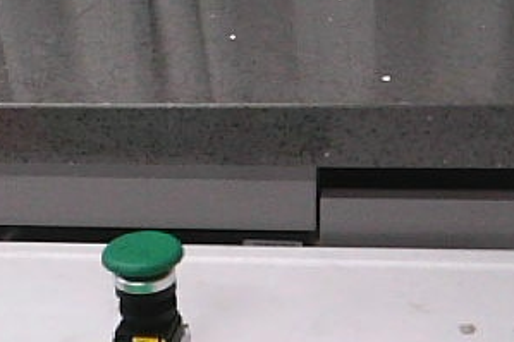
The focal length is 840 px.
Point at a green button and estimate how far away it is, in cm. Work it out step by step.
Location: (141, 255)
Edges: (104, 255), (183, 255)
Apparent span = 183 - 104 = 79 px
True span ≈ 3.6 cm
Distance from the camera = focal length * true span / apparent span = 840 * 3.6 / 79 = 38.3 cm
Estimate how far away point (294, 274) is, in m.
0.520
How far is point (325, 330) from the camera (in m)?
0.463
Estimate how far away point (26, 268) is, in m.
0.545
